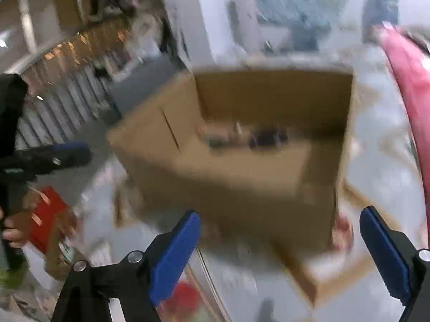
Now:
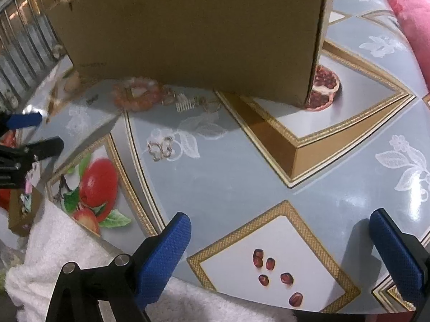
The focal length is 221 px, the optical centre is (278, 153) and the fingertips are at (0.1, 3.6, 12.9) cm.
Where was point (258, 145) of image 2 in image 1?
[294, 283]
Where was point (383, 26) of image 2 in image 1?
[395, 156]
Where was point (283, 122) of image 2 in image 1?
[310, 266]
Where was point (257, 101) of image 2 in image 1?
[293, 249]
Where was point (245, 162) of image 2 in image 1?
[286, 294]
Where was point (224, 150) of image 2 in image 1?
[273, 287]
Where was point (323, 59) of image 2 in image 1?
[343, 206]
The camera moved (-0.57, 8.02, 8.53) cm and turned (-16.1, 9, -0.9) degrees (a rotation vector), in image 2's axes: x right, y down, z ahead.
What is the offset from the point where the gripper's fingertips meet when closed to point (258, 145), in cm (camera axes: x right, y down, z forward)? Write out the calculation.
Same point in image 1: (294, 283)
Lens distortion: too large to triangulate
Depth ~ 14.1 cm
Right of the camera = (x - centre x) * depth / focal length = (258 - 278) * 14.1 / 221 = -1.3 cm
Down from the camera = (y - centre y) * depth / focal length = (145 - 153) * 14.1 / 221 = -0.5 cm
From the fingertips = (right, down, depth) - fingertips = (-1.3, -0.5, 14.1) - (0.1, 3.6, 12.9) = (-1.4, -4.1, 1.2) cm
Between the fingers? no
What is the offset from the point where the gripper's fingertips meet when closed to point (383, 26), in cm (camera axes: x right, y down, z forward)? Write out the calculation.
Same point in image 1: (395, 156)
Lens distortion: too large to triangulate
Depth ~ 22.0 cm
Right of the camera ~ 13.0 cm
Down from the camera ~ -15.8 cm
From the fingertips = (right, down, depth) - fingertips = (13.0, -15.8, 22.0) - (0.1, 3.6, 12.9) = (12.9, -19.4, 9.1) cm
Between the fingers? no
